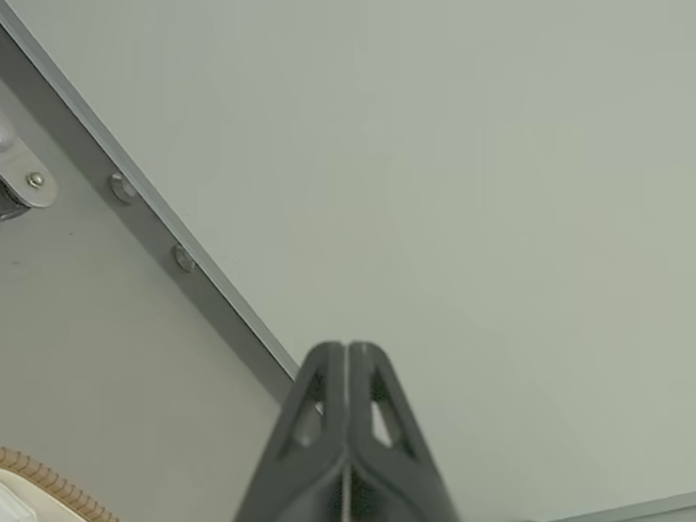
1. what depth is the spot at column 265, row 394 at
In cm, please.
About 84.4 centimeters from the camera.
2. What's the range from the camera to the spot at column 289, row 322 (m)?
I'd say 0.755 meters.
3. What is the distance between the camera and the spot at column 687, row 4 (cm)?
51.4 centimeters from the camera.
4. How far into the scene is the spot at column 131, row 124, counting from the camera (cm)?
Approximately 65.3 centimeters.
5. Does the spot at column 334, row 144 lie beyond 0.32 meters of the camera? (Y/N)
Y
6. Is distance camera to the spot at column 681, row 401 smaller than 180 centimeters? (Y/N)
Y
